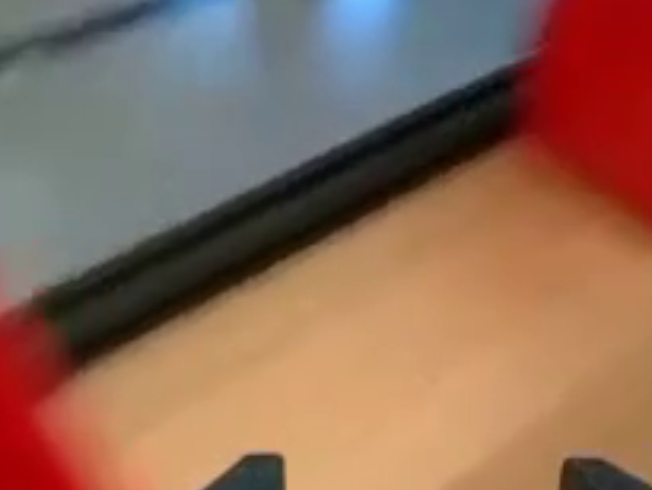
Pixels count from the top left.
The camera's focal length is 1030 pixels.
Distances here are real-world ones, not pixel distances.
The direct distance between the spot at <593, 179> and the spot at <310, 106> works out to 1.52 m.
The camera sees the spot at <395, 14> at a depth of 2.21 m.
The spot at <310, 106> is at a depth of 1.91 m.
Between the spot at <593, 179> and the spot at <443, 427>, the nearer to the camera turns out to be the spot at <443, 427>.
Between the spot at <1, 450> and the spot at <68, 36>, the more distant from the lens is the spot at <68, 36>.
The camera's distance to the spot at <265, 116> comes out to 1.87 m.
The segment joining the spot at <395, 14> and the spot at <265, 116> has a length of 0.49 m.
